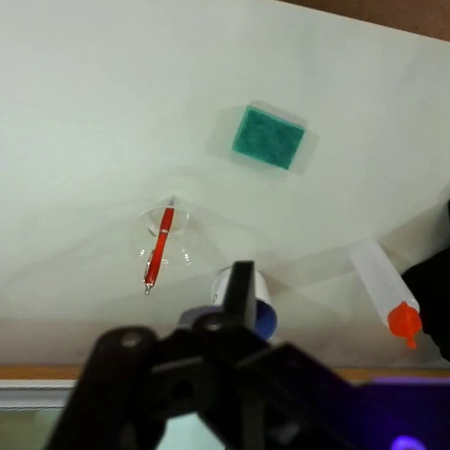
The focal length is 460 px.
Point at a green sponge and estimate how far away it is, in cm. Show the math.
Pixel: (269, 136)
Opposite edges: (239, 127), (296, 150)
Apparent size = sqrt((296 - 239)**2 + (150 - 127)**2) = 61 px
Actual size ~ 8.2 cm
Depth = focal length * actual size / apparent size = 460 * 8.2 / 61 = 61.8 cm
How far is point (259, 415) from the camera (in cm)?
9.8
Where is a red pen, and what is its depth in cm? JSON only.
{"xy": [155, 260], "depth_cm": 67.0}
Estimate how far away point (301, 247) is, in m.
0.715
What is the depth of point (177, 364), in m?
0.111
